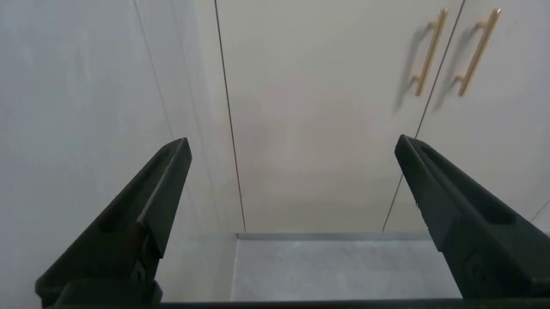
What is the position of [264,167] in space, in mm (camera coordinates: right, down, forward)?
(-23, 23, 647)

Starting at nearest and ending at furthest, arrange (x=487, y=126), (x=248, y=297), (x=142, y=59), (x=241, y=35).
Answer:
(x=142, y=59) → (x=241, y=35) → (x=487, y=126) → (x=248, y=297)

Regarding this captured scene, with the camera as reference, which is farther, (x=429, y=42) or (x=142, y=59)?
(x=429, y=42)

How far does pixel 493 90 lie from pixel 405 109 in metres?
0.166

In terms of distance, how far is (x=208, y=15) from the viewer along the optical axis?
43.6cm

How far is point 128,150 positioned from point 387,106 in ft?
1.566

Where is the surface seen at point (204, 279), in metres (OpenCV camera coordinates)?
(-0.131, 0.227, 0.520)

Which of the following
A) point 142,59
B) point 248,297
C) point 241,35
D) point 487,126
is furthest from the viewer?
point 248,297

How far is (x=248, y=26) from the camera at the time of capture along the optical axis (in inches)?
17.68

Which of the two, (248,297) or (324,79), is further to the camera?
(248,297)

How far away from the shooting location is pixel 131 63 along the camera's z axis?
0.254 meters

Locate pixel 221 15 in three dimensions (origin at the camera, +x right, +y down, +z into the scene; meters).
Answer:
(-0.083, -0.224, 0.436)

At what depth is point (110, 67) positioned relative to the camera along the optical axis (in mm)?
225

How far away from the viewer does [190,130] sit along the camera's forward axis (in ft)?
1.359

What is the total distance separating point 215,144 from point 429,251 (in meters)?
0.742

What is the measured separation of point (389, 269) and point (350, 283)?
0.431 feet

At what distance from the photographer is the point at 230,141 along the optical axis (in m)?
0.597

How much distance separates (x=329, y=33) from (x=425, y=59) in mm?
177

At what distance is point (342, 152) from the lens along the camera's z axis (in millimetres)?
623

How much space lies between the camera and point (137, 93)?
0.265m

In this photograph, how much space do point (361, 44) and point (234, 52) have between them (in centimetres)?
21.7

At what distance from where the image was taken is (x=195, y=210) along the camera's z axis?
1.500ft

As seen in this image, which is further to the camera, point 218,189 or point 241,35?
point 218,189
